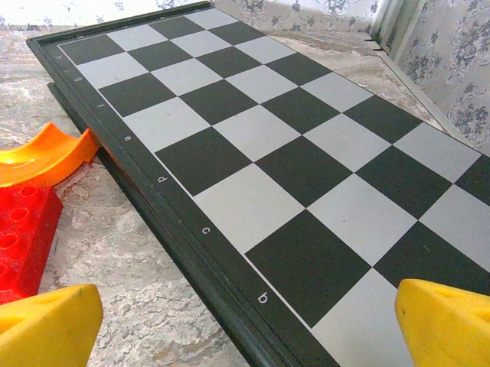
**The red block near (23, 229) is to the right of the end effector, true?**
No

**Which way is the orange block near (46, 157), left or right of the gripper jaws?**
Left

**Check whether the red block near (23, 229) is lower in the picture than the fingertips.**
No

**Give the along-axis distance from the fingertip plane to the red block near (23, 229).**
61mm

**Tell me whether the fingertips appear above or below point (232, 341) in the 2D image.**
Above

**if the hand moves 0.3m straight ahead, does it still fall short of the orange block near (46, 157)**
No

